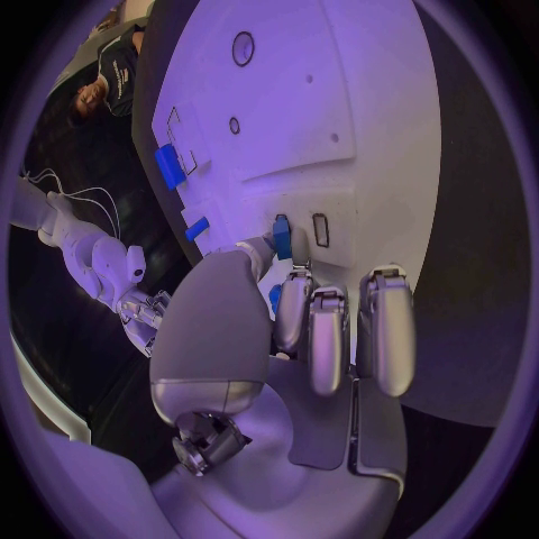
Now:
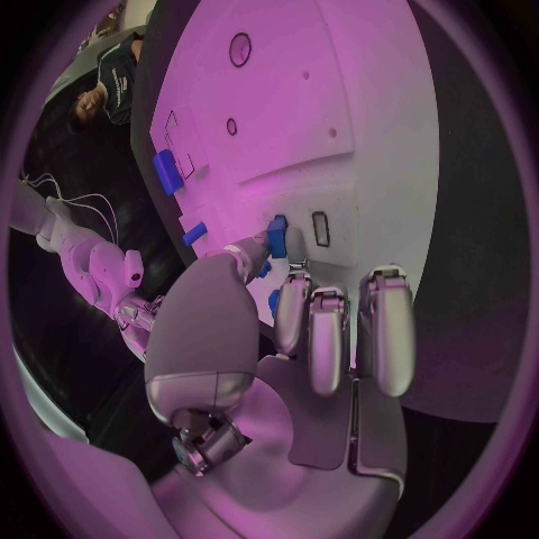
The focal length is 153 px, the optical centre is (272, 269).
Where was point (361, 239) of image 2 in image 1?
[359, 242]
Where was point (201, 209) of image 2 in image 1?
[203, 204]
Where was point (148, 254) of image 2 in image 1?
[149, 246]
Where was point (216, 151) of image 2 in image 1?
[218, 148]
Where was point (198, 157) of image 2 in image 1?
[200, 153]
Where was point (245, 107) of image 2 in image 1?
[248, 107]
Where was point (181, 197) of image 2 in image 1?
[183, 191]
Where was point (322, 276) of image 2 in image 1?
[322, 276]
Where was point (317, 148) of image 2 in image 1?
[319, 152]
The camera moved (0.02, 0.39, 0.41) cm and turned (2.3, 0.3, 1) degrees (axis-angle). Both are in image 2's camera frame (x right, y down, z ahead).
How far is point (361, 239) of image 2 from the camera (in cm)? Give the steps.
Same point in image 1: (359, 242)
Lens distortion: too large to triangulate
Depth by eye: about 10.1 cm
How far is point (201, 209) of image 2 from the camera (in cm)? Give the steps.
Same point in image 1: (203, 204)
Lens distortion: too large to triangulate
Depth by eye: about 20.8 cm
